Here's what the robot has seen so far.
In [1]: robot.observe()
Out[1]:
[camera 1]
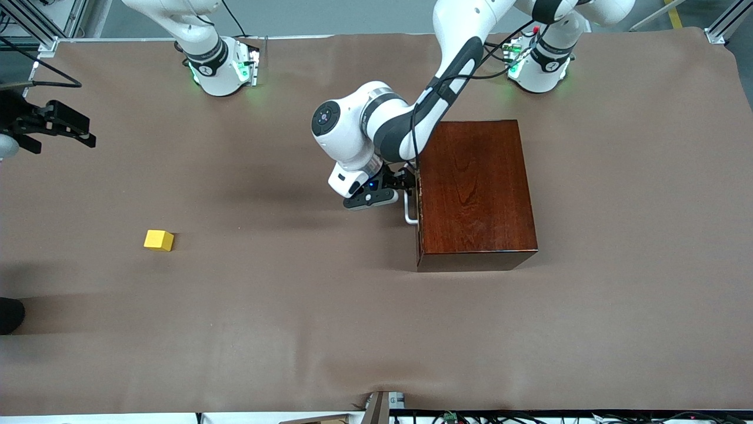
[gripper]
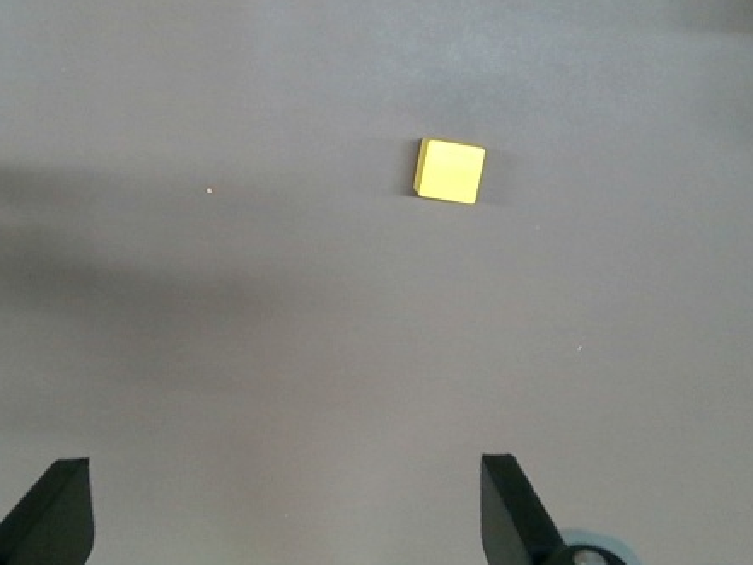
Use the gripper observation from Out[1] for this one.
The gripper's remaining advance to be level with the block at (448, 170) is 417 millimeters.
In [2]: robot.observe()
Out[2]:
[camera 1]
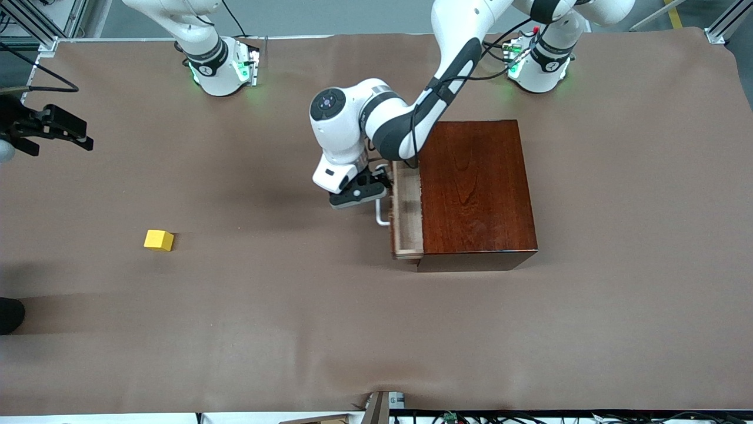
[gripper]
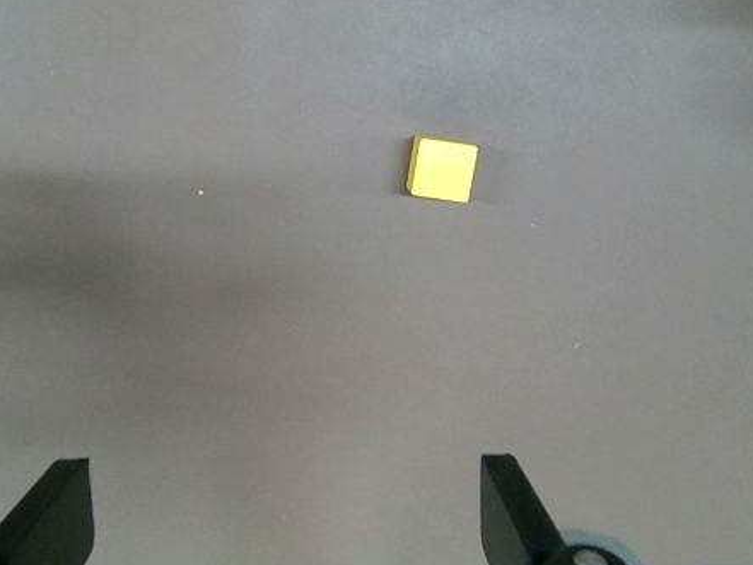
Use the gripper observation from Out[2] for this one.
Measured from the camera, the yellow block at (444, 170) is 567 millimeters away.
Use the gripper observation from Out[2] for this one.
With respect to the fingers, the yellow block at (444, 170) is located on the right.
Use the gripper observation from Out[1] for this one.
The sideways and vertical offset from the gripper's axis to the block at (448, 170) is 117 millimeters to the right and 62 millimeters up.
